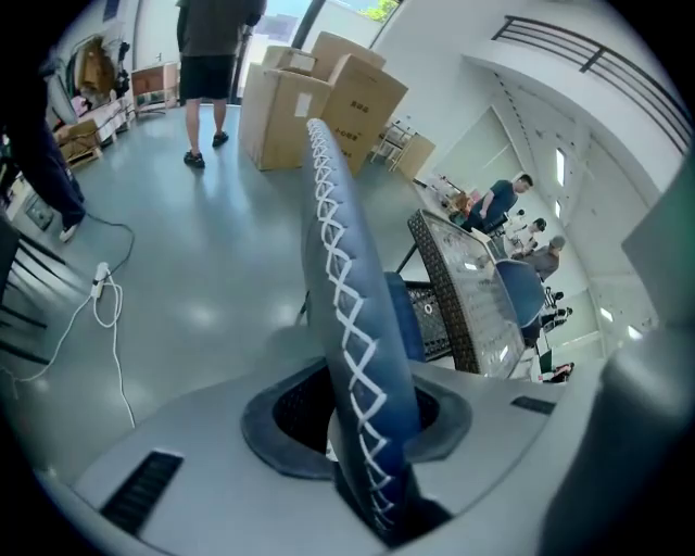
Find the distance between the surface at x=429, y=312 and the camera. around 82.0 centimetres
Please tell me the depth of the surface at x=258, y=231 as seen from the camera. around 94.8 centimetres
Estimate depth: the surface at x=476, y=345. around 33.1 centimetres
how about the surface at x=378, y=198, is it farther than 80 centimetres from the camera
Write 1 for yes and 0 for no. 1
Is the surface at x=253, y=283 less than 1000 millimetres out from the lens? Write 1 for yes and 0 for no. 1
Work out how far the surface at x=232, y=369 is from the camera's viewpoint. around 58.4 centimetres
